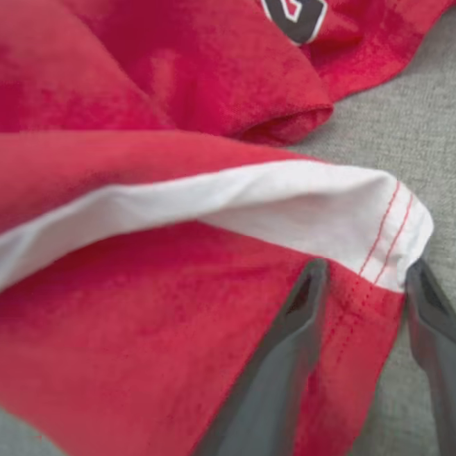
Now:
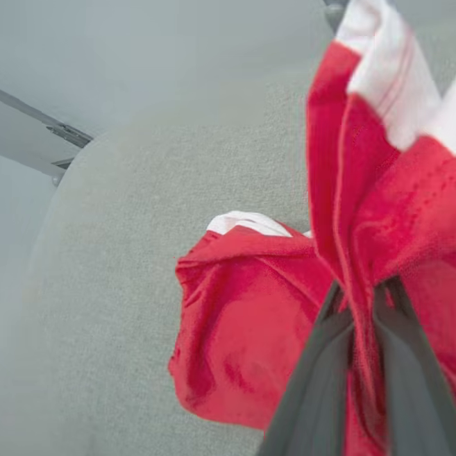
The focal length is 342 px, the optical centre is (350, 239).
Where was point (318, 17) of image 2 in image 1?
out of view
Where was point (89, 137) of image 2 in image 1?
out of view
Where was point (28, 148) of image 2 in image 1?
out of view
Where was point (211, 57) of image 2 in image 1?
out of view
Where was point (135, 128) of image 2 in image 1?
out of view
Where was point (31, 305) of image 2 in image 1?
out of view
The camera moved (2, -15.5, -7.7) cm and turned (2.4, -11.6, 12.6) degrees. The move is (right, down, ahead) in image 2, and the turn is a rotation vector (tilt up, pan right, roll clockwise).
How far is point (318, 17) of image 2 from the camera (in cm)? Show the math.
Match in image 1: out of view, so can't triangulate
Depth ≈ 58.1 cm
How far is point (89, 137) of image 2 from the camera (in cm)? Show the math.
Match in image 1: out of view, so can't triangulate
Depth ≈ 109.9 cm
